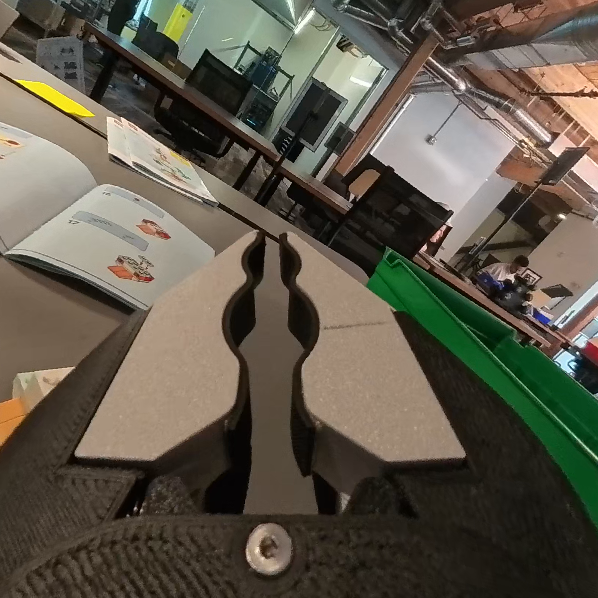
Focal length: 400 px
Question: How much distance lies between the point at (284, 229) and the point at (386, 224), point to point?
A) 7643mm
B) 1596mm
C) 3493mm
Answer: B

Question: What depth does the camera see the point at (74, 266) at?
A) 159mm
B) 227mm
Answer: B

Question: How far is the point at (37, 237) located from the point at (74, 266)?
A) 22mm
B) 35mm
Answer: B

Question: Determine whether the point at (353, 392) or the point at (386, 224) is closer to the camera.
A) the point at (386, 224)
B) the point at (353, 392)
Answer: B

